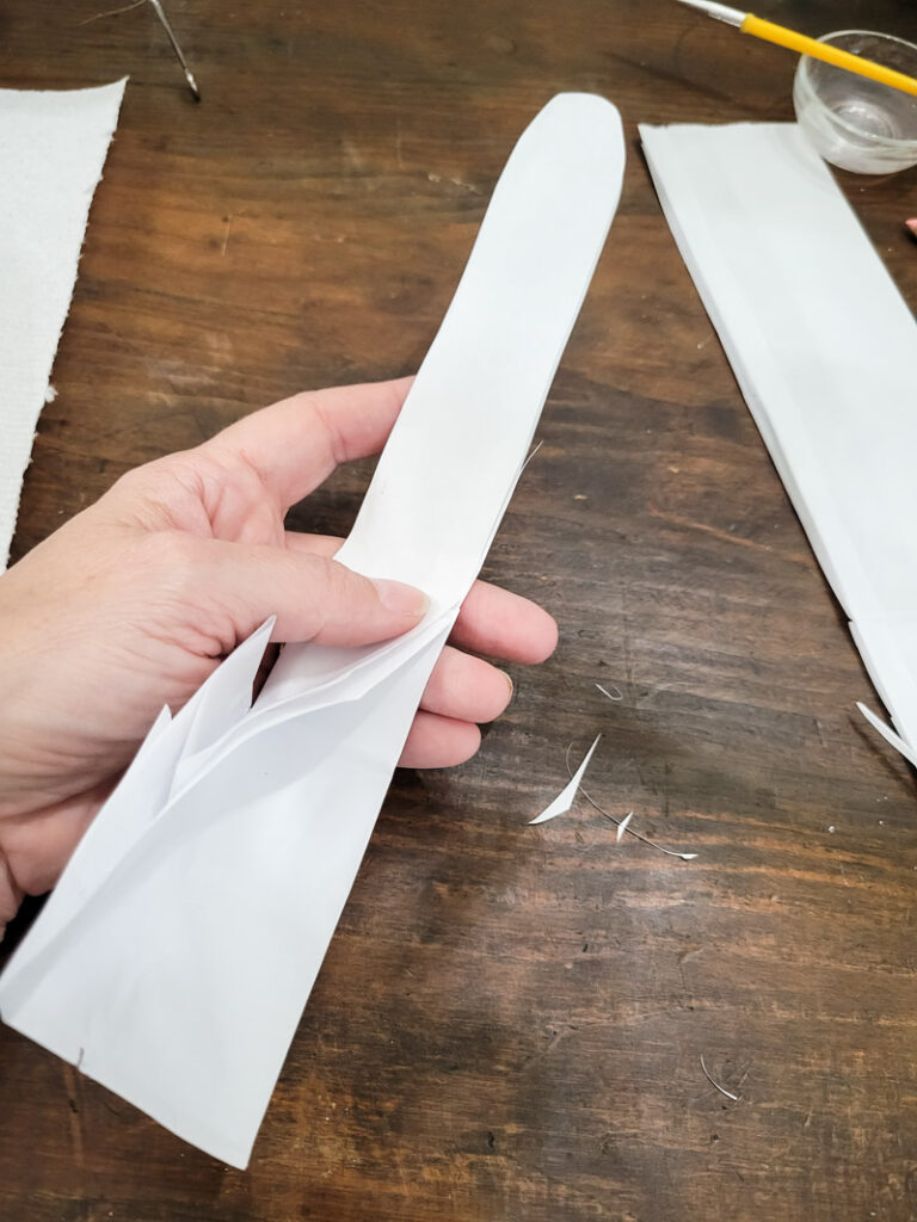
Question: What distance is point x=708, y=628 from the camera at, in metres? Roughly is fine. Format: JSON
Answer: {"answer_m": 0.34}

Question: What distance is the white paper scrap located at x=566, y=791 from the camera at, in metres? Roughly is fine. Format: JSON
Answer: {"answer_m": 0.32}

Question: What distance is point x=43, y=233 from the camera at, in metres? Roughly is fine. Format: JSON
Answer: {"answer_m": 0.39}

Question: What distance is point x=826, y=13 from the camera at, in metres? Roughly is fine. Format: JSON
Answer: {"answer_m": 0.47}

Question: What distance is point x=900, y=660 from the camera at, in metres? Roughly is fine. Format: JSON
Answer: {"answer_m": 0.34}

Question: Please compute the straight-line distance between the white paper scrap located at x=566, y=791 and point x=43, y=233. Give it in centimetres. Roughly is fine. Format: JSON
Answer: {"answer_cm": 29}

